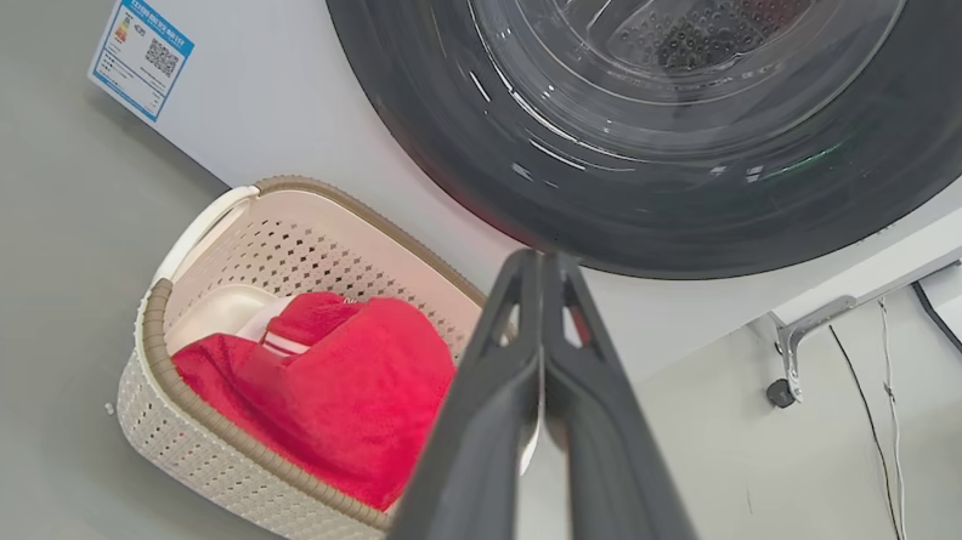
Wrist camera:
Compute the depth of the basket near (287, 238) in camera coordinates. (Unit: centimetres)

46.8 cm

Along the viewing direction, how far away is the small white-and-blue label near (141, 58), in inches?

18.2 in

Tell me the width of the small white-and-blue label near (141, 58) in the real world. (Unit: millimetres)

67 mm

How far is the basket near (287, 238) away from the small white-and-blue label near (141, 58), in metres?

0.187 m

